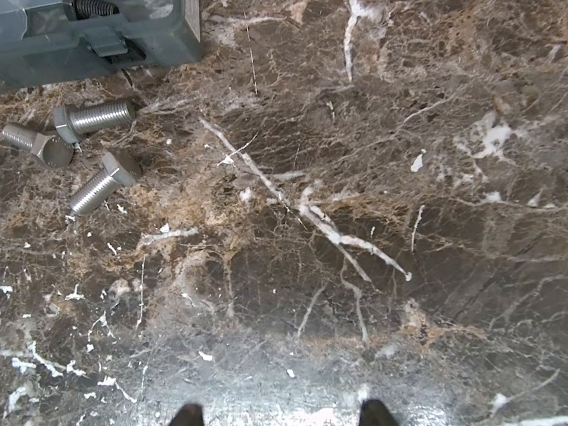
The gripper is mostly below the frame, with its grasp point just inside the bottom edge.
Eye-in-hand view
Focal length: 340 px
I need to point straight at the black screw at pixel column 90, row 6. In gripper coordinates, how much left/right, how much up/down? 13.9 cm left, 11.3 cm up
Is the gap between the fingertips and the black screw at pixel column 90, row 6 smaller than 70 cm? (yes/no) yes
